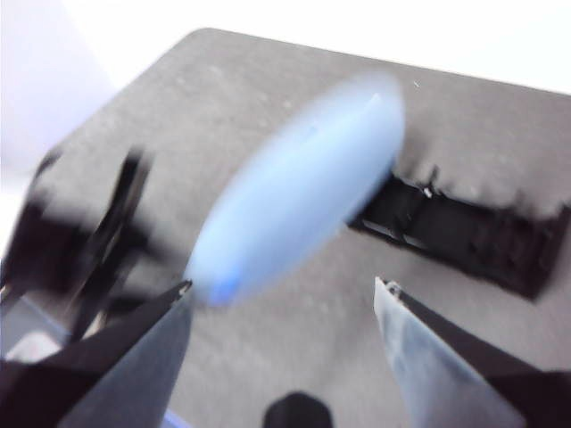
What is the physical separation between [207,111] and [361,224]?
45.5 cm

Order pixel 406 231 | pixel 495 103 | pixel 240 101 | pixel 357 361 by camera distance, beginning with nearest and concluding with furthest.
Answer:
pixel 357 361
pixel 406 231
pixel 495 103
pixel 240 101

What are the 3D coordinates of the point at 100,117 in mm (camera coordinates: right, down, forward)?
(-442, -220, 928)

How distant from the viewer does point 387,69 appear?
0.852 metres

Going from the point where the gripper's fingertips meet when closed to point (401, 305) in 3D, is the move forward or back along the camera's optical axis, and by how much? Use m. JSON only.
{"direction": "back", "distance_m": 0.021}

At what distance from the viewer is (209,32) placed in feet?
3.518

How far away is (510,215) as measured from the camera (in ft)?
1.848

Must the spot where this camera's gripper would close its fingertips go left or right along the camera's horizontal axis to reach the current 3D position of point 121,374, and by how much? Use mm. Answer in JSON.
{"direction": "left", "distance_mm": 35}

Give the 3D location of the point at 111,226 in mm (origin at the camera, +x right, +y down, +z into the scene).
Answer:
(-173, 13, 384)

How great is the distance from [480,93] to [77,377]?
831 millimetres

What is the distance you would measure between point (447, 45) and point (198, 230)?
0.584 meters

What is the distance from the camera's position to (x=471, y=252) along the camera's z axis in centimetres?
56.8

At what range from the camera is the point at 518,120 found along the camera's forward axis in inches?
27.64

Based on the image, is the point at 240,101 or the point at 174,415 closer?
the point at 174,415

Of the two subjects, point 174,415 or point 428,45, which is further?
point 428,45

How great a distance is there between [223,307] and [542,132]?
1.953 feet

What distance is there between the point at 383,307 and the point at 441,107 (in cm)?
71.3

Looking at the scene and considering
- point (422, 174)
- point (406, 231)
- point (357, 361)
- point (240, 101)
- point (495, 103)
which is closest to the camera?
point (357, 361)

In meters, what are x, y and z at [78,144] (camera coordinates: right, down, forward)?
(-0.466, -0.148, 0.882)

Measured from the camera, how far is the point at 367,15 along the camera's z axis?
0.821 m

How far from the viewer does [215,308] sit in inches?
23.42

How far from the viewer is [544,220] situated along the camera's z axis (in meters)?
0.553

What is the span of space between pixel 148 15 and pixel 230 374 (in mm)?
987

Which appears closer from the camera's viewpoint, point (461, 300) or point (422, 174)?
point (461, 300)

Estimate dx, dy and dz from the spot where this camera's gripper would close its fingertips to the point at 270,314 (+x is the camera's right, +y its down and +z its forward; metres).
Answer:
(-0.031, 0.120, 0.442)

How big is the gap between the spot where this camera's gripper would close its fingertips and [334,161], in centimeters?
22.8

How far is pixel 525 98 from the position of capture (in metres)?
0.729
